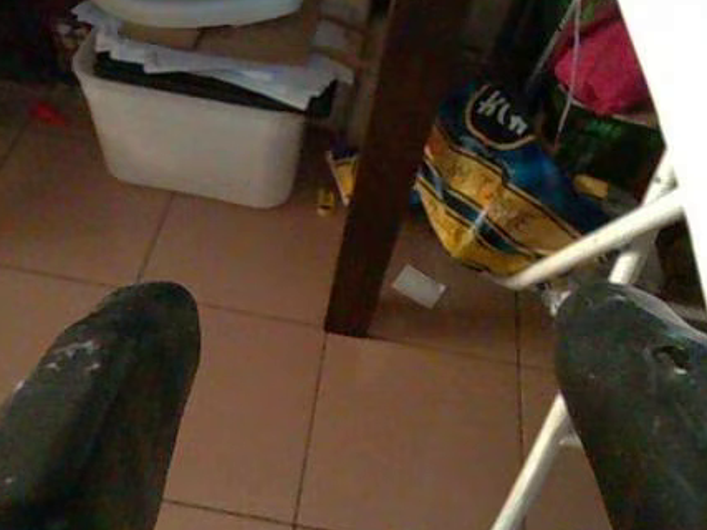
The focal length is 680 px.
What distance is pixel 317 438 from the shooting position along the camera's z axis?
0.833m

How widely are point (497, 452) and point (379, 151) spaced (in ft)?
1.381

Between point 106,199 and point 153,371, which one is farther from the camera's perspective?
point 106,199

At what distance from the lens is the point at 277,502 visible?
78.3 centimetres

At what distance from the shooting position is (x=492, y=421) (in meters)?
0.882

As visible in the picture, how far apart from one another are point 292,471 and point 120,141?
0.499 m

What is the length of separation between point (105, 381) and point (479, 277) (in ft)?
3.191

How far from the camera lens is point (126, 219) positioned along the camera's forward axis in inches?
37.81

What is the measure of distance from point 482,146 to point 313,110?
22.9cm

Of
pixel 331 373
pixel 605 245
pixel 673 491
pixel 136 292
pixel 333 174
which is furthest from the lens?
pixel 333 174

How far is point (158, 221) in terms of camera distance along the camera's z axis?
96.7 centimetres

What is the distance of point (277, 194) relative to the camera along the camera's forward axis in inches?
38.95

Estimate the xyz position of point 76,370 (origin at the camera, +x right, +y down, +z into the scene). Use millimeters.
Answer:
(-28, 11, 68)

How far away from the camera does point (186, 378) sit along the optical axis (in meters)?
0.093

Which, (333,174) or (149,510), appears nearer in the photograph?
(149,510)

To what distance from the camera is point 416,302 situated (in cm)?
96.6

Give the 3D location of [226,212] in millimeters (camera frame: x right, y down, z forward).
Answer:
(-190, -76, 998)

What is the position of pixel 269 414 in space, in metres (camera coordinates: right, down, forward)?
(-0.106, 0.188, 0.837)

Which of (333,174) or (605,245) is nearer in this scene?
(605,245)

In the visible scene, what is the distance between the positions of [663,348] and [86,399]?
0.063 m

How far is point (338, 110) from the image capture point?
37.15 inches

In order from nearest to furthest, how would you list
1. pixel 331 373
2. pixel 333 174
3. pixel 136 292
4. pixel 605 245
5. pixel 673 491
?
1. pixel 673 491
2. pixel 136 292
3. pixel 605 245
4. pixel 331 373
5. pixel 333 174
